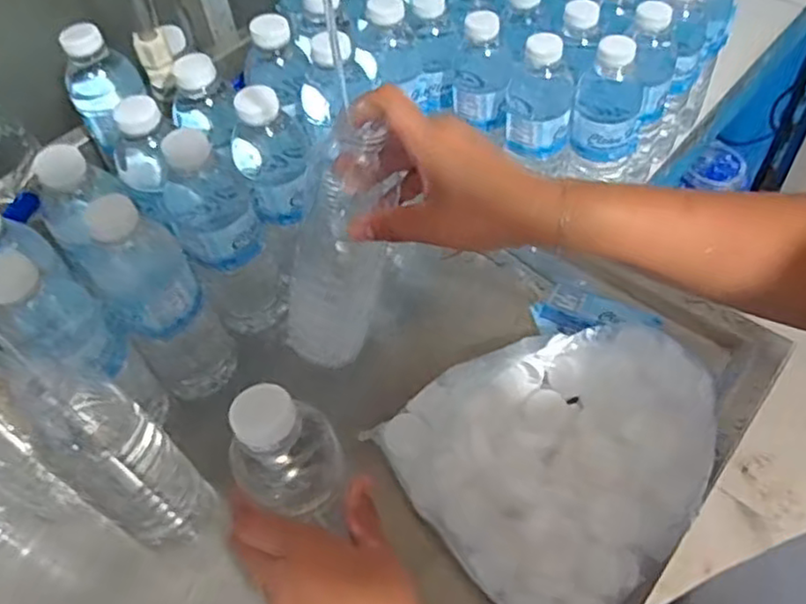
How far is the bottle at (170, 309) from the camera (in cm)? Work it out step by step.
Edges: (92, 201), (218, 391)
Physical size ≈ 17.1 cm
Apparent size = √((218 − 92)² + (391 − 201)²) = 228 px
Focal length ≈ 680 px
Distance = focal length × physical size / apparent size = 680 × 17.1 / 228 = 51.0 cm
